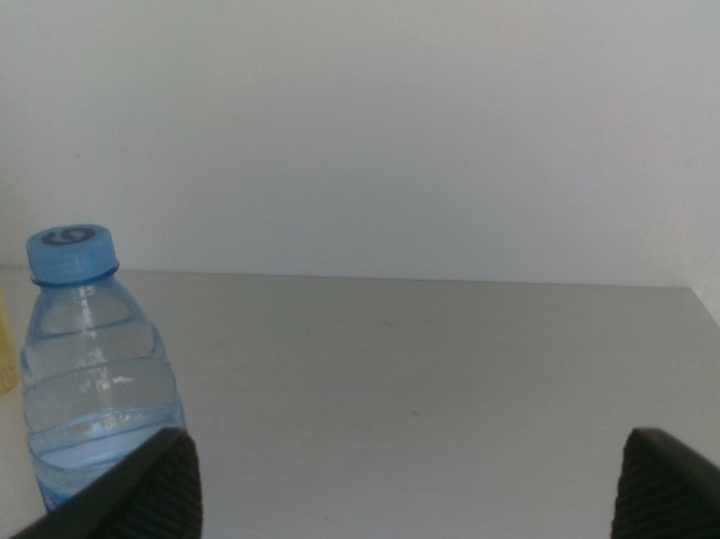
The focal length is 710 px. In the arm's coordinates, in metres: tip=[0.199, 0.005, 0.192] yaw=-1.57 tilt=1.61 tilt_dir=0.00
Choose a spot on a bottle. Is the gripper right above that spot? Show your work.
Bottle: pixel (100, 397)
Where the gripper would land: below the picture
Offset right in the picture: about -0.121 m
Offset up in the picture: about 0.162 m
Picture right, in the arm's axes = (cos(yaw), sin(yaw)) = (cos(-1.57), sin(-1.57)) = (0.001, -1.000)
Picture up, in the arm's axes = (-sin(yaw), cos(yaw)) = (1.000, 0.001)
Move = offset right * picture right + offset up * picture up = -0.121 * (0.001, -1.000) + 0.162 * (1.000, 0.001) = (0.162, 0.121) m
New position = tip + move = (0.199, 0.005) + (0.162, 0.121) = (0.361, 0.126) m
Length of the move = sqrt(0.162^2 + 0.121^2) = 0.202 m
Lined up (within 0.02 m)? 0.202 >= 0.02, so no
